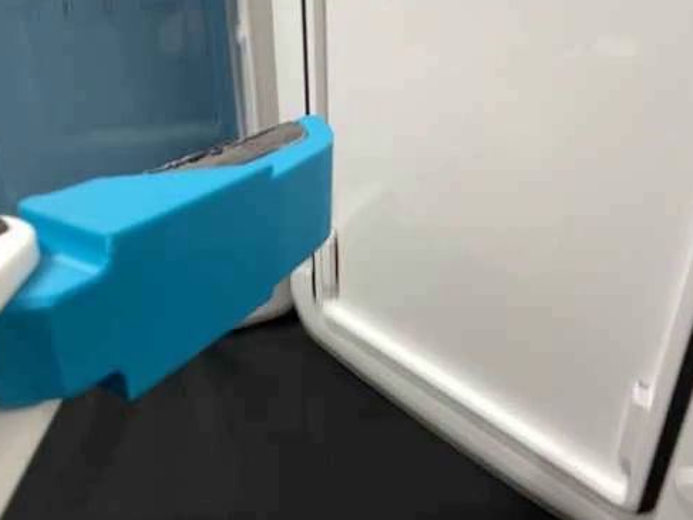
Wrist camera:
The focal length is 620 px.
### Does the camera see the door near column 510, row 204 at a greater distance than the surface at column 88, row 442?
no

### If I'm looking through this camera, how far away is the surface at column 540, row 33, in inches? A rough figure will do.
9in

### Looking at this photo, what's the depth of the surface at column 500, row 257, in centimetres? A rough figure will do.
27cm

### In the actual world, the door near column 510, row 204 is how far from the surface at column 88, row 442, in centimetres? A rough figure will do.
26cm

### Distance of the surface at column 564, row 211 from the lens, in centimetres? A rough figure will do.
24cm

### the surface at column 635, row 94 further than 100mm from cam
yes

